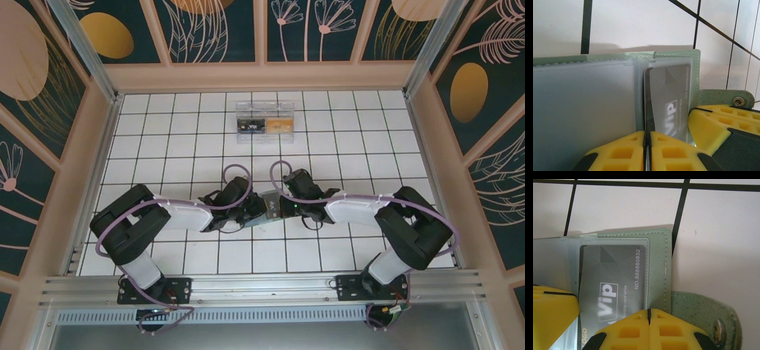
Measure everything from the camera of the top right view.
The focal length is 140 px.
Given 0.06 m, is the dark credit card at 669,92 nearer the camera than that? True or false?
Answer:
false
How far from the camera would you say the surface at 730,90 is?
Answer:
13.4 cm.
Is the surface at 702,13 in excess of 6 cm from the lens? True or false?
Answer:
true
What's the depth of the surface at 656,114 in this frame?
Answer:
Close to 9.8 cm.
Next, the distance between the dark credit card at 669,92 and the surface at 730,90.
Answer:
Estimated: 7.1 cm.
